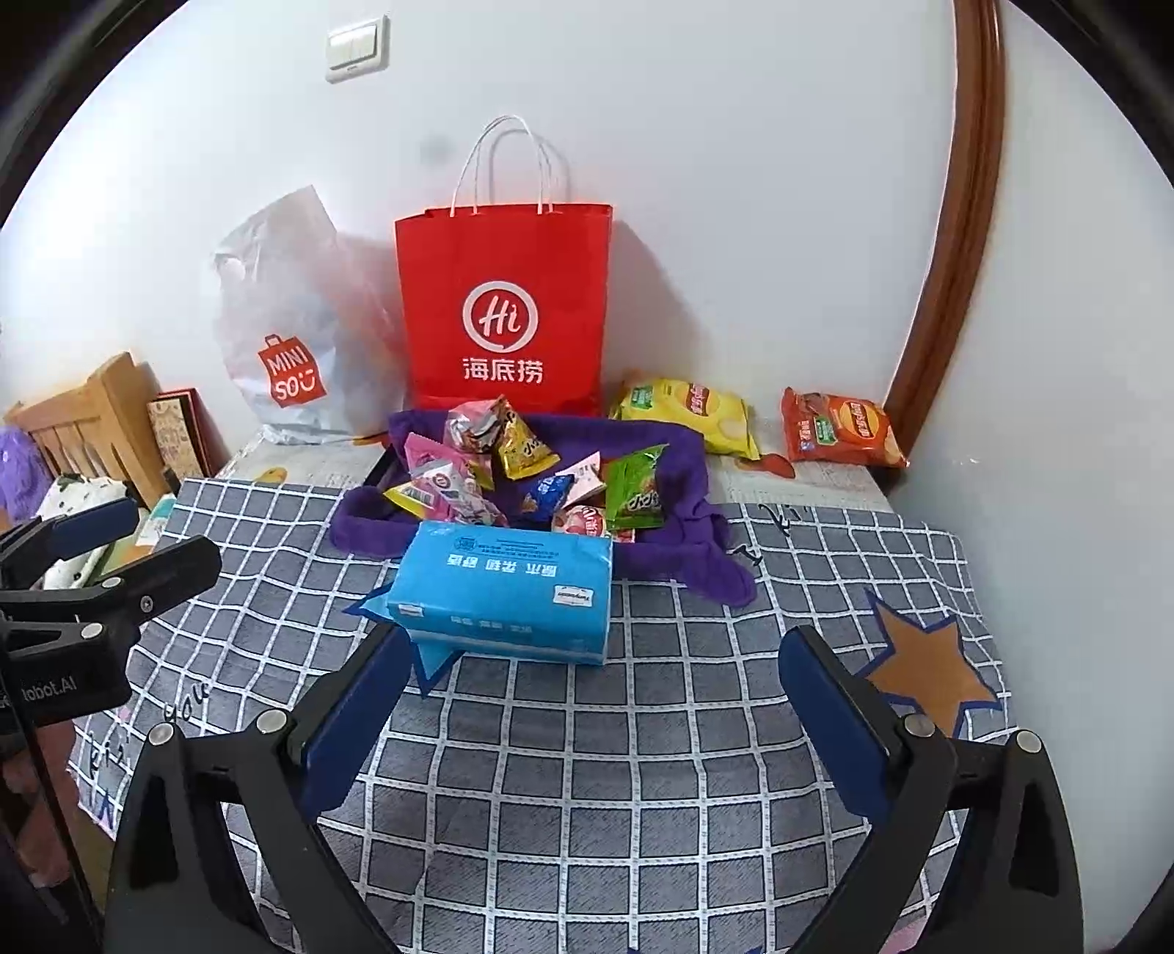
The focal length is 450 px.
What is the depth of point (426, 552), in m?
0.314
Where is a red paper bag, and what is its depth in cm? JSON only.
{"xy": [503, 289], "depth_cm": 42.7}
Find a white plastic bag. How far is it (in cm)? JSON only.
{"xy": [312, 352], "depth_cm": 42.8}
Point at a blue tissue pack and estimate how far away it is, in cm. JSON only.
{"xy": [491, 591], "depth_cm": 29.5}
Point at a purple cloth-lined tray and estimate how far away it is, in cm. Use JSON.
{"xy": [687, 551], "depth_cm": 36.4}
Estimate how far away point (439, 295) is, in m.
0.431
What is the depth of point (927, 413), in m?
0.544
